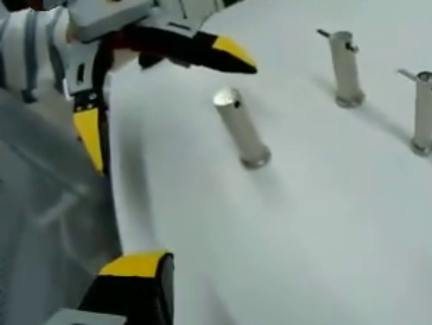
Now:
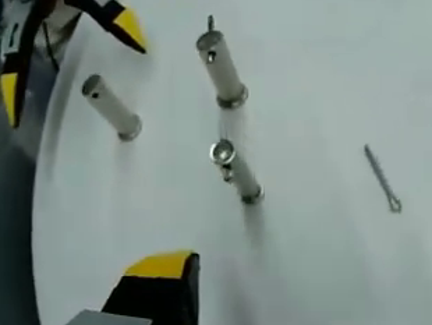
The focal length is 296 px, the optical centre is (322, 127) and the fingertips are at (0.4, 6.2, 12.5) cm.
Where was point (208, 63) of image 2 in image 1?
[344, 55]
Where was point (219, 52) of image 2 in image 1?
[350, 46]
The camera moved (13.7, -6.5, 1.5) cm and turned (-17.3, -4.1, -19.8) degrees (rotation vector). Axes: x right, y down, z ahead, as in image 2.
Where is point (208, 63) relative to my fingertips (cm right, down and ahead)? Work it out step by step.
Same point in image 1: (344, 55)
Lens distortion: significant, but it mostly cancels in the depth
Without the rotation = (344, 55) rotated by (17.3, 4.1, 19.8) degrees = (413, -32)
Disparity in x = 413 − 208 = 205 px
Pixels from centre = 413 − 322 = 91 px
Depth = (focal length × move right − pixels from centre × move ahead) ÷ disparity = (296 × 13.7 − 91 × 1.5) ÷ 205 = (4055.2 − 136.5) ÷ 205 = 3918.7 ÷ 205 = 19.1 cm
Right of the camera ≈ -7.9 cm
Down from the camera ≈ -4.4 cm
From the fingertips = (right, down, depth) − fingertips = (-7.9, -4.4, 19.1) − (0.4, 6.2, 12.5) = (-8.3, -10.6, 6.6) cm
Would the fingertips close on that exact spot? no
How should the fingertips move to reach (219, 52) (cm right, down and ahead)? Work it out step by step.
Same point in image 1: (350, 46)
Lens distortion: small
Without the rotation = (350, 46) rotated by (17.3, 4.1, 19.8) degrees = (423, -41)
Disparity in x = 423 − 219 = 204 px
Pixels from centre = 423 − 322 = 101 px
Depth = (focal length × move right − pixels from centre × move ahead) ÷ disparity = (296 × 13.7 − 101 × 1.5) ÷ 204 = (4055.2 − 151.5) ÷ 204 = 3903.7 ÷ 204 = 19.1 cm
Right of the camera ≈ -7.1 cm
Down from the camera ≈ -5.2 cm
From the fingertips = (right, down, depth) − fingertips = (-7.1, -5.2, 19.1) − (0.4, 6.2, 12.5) = (-7.5, -11.4, 6.6) cm
Would the fingertips close on that exact spot? no
